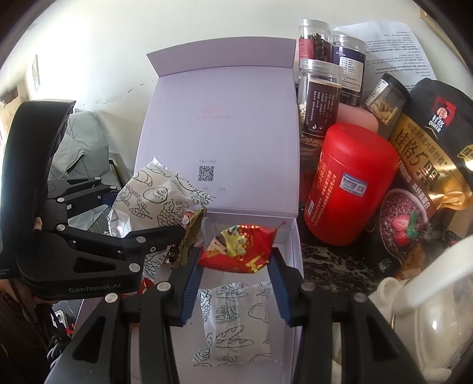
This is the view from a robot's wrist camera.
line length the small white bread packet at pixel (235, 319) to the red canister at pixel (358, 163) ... 18.6 cm
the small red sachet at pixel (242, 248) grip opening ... 3.8 cm
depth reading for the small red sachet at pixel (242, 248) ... 10.8 cm
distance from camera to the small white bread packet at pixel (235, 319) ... 13.2 cm
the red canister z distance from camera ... 14.7 cm
